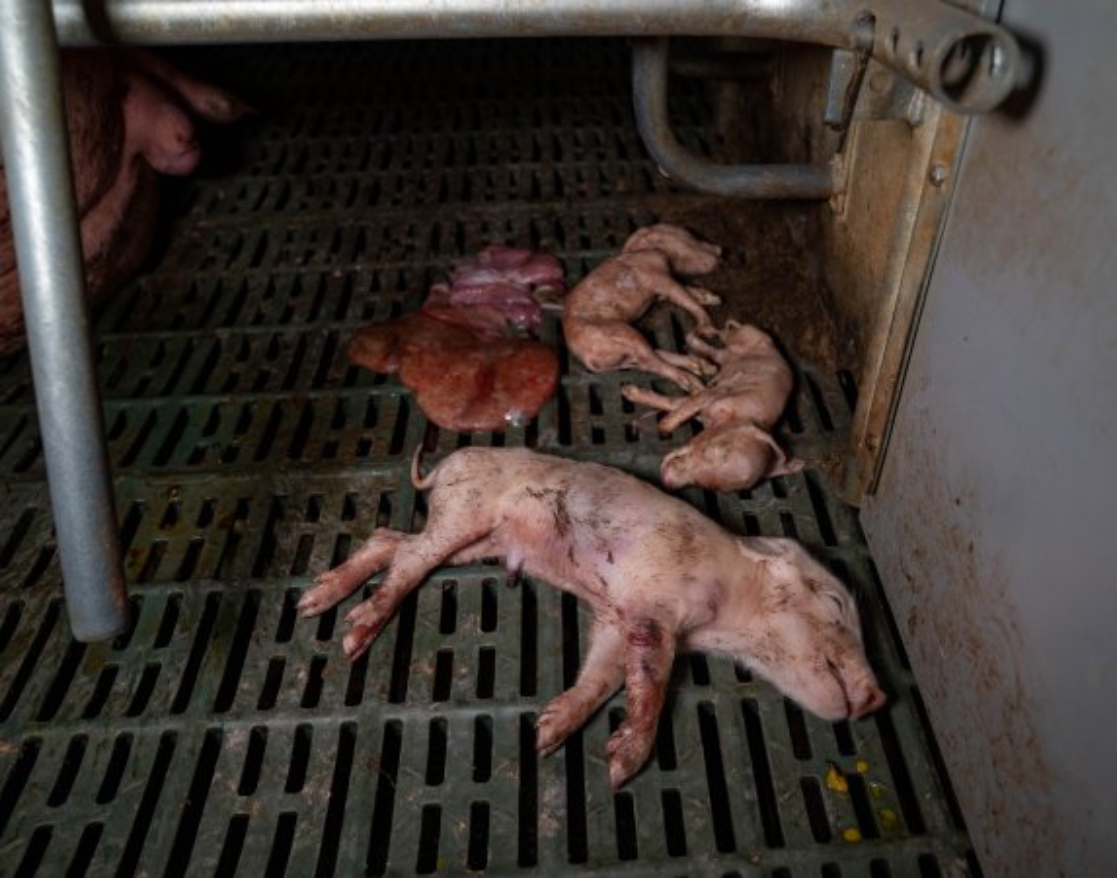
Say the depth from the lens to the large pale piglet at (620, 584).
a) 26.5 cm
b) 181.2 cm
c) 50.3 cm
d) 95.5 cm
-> d
